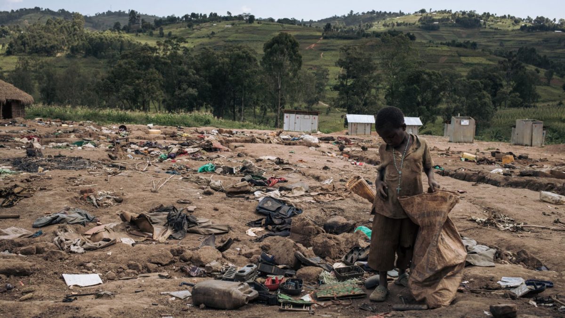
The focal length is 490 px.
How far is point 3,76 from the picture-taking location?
1949 inches

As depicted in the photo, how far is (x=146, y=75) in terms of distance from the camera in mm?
37219

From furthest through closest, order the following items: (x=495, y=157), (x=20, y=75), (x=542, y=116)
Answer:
(x=20, y=75) → (x=542, y=116) → (x=495, y=157)

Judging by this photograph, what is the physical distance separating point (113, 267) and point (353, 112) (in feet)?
118

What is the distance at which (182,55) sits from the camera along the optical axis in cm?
4278

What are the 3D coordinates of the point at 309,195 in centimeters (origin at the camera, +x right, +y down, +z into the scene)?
(47, 64, 866)

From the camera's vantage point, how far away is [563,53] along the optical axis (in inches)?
3098

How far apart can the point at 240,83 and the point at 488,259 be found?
33.1 m

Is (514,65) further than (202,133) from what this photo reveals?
Yes

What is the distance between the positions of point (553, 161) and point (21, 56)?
227 ft

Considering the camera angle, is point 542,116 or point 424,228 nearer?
point 424,228

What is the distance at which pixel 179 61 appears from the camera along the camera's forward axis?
4019 cm

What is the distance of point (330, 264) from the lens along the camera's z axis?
528 centimetres

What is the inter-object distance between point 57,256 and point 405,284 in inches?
140

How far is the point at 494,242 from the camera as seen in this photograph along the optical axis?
611 cm

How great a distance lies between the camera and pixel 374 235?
403 centimetres

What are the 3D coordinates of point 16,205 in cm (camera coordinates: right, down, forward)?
(-387, 67, 718)

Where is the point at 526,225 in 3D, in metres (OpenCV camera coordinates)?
(3.35, 0.91, 6.80)

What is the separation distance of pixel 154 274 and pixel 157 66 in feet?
122

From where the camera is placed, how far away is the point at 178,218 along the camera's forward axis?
21.7 ft

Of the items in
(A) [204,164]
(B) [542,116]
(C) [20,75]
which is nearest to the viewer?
(A) [204,164]

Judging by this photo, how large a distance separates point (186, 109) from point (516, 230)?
3451cm
